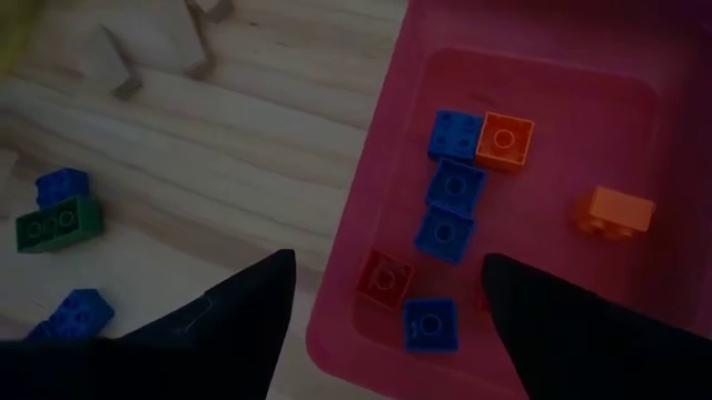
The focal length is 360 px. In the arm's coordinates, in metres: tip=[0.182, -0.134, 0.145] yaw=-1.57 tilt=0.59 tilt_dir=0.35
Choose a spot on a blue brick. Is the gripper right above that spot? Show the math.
Blue brick: pixel (428, 312)
Spot straight below the gripper: (423, 268)
Error right in the image ≈ 0.004 m
Error up in the image ≈ -0.029 m
Image right, in the arm's axes = (cos(yaw), sin(yaw)) = (cos(-1.57), sin(-1.57)) = (0.001, -1.000)
Image up, in the arm's axes = (-sin(yaw), cos(yaw)) = (1.000, 0.001)
Move = error right × image right + error up × image up = 0.004 × (0.001, -1.000) + (-0.029) × (1.000, 0.001) = (-0.029, -0.004) m
Target = tip + move = (0.182, -0.134) + (-0.029, -0.004) = (0.153, -0.138) m
Distance to move = √((-0.029)² + (-0.004)²) = 0.029 m
Lined up (within 0.02 m)? 0.029 ≥ 0.02, so no
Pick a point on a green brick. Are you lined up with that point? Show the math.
Green brick: pixel (58, 227)
Spot straight below the gripper: (423, 268)
Error right in the image ≈ -0.301 m
Error up in the image ≈ 0.032 m
Image right, in the arm's axes = (cos(yaw), sin(yaw)) = (cos(-1.57), sin(-1.57)) = (0.001, -1.000)
Image up, in the arm's axes = (-sin(yaw), cos(yaw)) = (1.000, 0.001)
Move = error right × image right + error up × image up = -0.301 × (0.001, -1.000) + 0.032 × (1.000, 0.001) = (0.032, 0.301) m
Target = tip + move = (0.182, -0.134) + (0.032, 0.301) = (0.214, 0.167) m
Distance to move = √(0.032² + 0.301²) = 0.303 m
Lined up (within 0.02 m)? 0.303 ≥ 0.02, so no
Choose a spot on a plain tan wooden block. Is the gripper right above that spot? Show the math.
Plain tan wooden block: pixel (109, 73)
Spot straight below the gripper: (423, 268)
Error right in the image ≈ -0.281 m
Error up in the image ≈ 0.176 m
Image right, in the arm's axes = (cos(yaw), sin(yaw)) = (cos(-1.57), sin(-1.57)) = (0.001, -1.000)
Image up, in the arm's axes = (-sin(yaw), cos(yaw)) = (1.000, 0.001)
Move = error right × image right + error up × image up = -0.281 × (0.001, -1.000) + 0.176 × (1.000, 0.001) = (0.176, 0.281) m
Target = tip + move = (0.182, -0.134) + (0.176, 0.281) = (0.358, 0.147) m
Distance to move = √(0.176² + 0.281²) = 0.332 m
Lined up (within 0.02 m)? 0.332 ≥ 0.02, so no
